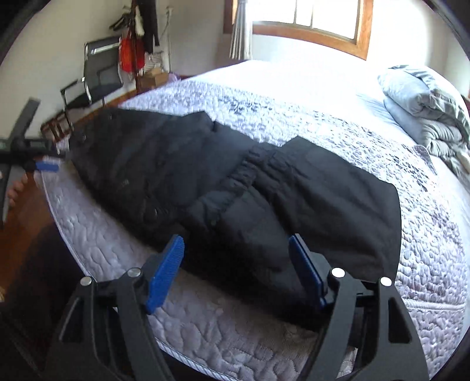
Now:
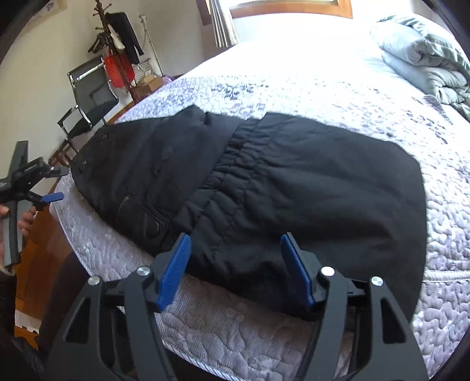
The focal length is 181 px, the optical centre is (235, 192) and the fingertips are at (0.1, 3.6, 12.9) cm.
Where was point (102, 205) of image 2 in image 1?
[99, 182]
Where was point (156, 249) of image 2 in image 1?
[149, 236]
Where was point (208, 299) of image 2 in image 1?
[191, 291]
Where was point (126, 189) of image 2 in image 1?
[127, 173]
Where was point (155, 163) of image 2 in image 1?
[159, 155]
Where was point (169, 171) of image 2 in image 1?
[174, 166]
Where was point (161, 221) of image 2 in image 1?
[160, 210]
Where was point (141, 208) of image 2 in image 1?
[140, 194]
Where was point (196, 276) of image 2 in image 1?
[183, 268]
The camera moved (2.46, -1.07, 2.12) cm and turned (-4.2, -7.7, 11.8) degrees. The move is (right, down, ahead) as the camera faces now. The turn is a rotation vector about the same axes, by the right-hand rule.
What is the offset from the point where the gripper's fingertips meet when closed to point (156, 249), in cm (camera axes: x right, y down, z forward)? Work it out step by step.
In image 1: (149, 236)
Lens distortion: large, but it has little effect on this depth
With the camera's turn undone = (149, 236) rotated by (4.2, 7.7, -11.8) degrees = (187, 234)
Shift in x = 187 − 156 = 31 px
Pixels from centre = 187 − 235 = -48 px
Depth = (focal length × move right − pixels from centre × move ahead) ÷ shift = (181 × 2.46 − (-48) × 2.12) ÷ 31 = (445.26 − (-101.76)) ÷ 31 = 547.02 ÷ 31 = 17.6 cm
Right of the camera ≈ -8.6 cm
Down from the camera ≈ 6.2 cm
Offset = (right, down, depth) − fingertips = (-8.6, 6.2, 17.6) − (0.1, 3.6, 12.9) = (-8.7, 2.6, 4.7) cm
Would closing now pinch that exact spot? no
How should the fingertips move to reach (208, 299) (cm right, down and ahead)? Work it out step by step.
In image 1: (191, 291)
Lens distortion: large, but it has little effect on this depth
With the camera's turn undone = (191, 291) rotated by (4.2, 7.7, -11.8) degrees = (236, 277)
Shift in x = 236 − 208 = 28 px
Pixels from centre = 236 − 235 = 1 px
Depth = (focal length × move right − pixels from centre × move ahead) ÷ shift = (181 × 2.46 − 1 × 2.12) ÷ 28 = (445.26 − 2.12) ÷ 28 = 443.14 ÷ 28 = 15.8 cm
Right of the camera ≈ -2.7 cm
Down from the camera ≈ 10.9 cm
Offset = (right, down, depth) − fingertips = (-2.7, 10.9, 15.8) − (0.1, 3.6, 12.9) = (-2.8, 7.3, 2.9) cm
Would closing now pinch that exact spot? no
